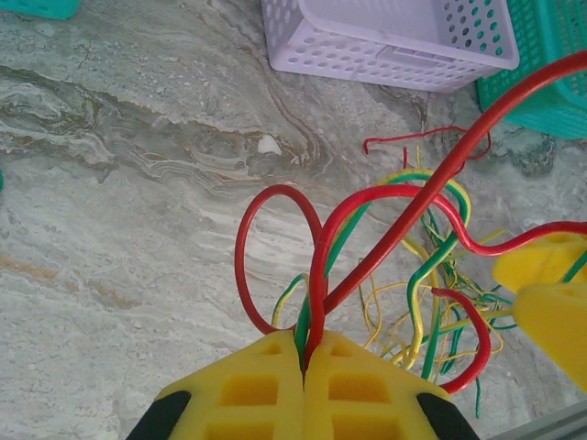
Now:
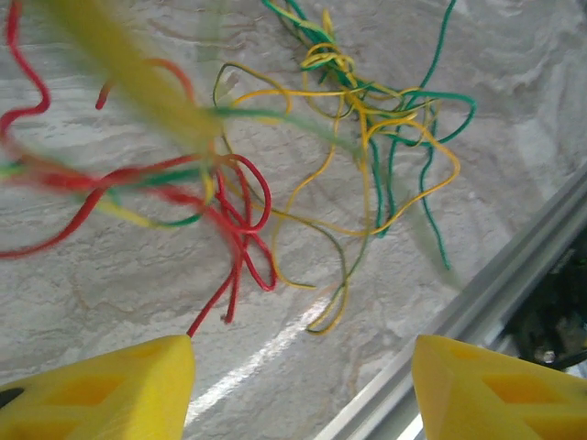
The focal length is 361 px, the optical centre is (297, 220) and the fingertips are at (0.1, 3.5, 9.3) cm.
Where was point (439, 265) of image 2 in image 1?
[472, 412]
